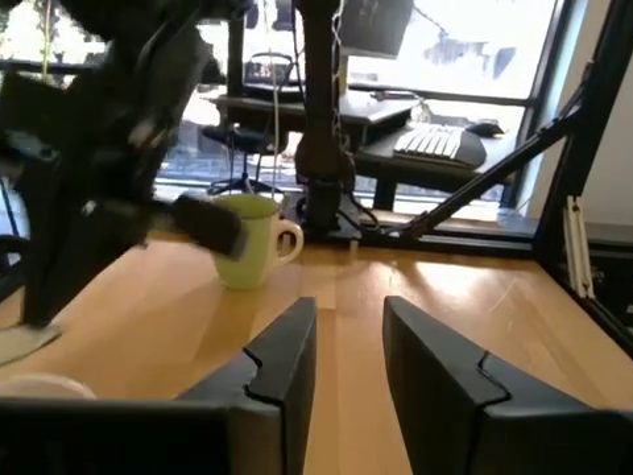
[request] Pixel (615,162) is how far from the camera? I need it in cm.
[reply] About 272.1 cm
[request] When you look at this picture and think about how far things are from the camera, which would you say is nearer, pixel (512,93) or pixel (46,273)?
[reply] Pixel (46,273)
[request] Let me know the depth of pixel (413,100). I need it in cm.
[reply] About 146.9 cm
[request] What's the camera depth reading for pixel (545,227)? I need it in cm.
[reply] About 68.5 cm
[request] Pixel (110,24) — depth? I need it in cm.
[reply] About 21.5 cm
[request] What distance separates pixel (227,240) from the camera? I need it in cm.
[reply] About 23.7 cm
